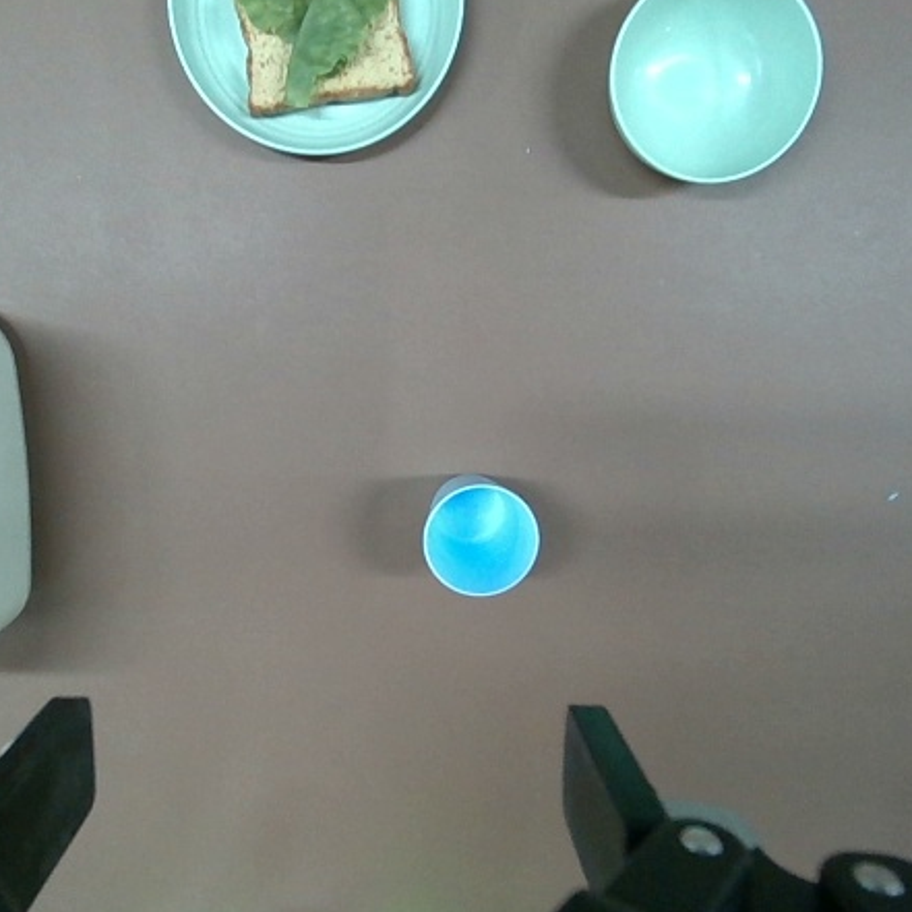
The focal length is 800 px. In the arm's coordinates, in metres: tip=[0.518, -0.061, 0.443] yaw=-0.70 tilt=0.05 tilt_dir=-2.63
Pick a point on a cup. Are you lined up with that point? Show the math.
Cup: at (482, 530)
Where the gripper would land: (377, 448)
Error right in the picture ~ 0.078 m
Error up in the picture ~ -0.061 m
Picture right, in the arm's axes = (cos(yaw), sin(yaw)) = (cos(-0.70), sin(-0.70)) = (0.765, -0.644)
Picture up, in the arm's axes = (-sin(yaw), cos(yaw)) = (0.644, 0.765)
Move = error right * picture right + error up * picture up = 0.078 * (0.765, -0.644) + (-0.061) * (0.644, 0.765) = (0.020, -0.097) m
New position = tip + move = (0.518, -0.061) + (0.020, -0.097) = (0.538, -0.158) m
Length of the move = sqrt(0.020**2 + (-0.097)**2) = 0.099 m
Lined up (within 0.02 m)? 0.099 >= 0.02, so no
